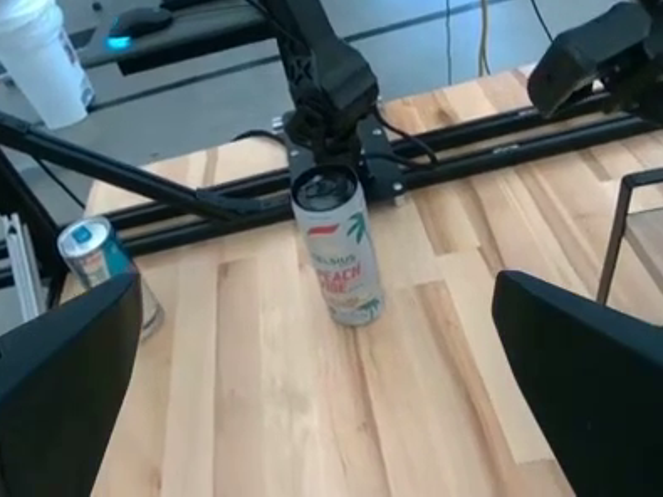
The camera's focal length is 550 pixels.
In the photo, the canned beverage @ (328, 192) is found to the right of the gripper.
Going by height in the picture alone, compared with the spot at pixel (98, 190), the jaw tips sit lower.
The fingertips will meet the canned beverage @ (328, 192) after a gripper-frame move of 3.3 cm right, 8.9 cm down and 30.4 cm forward.
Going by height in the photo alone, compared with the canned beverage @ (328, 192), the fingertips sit lower.
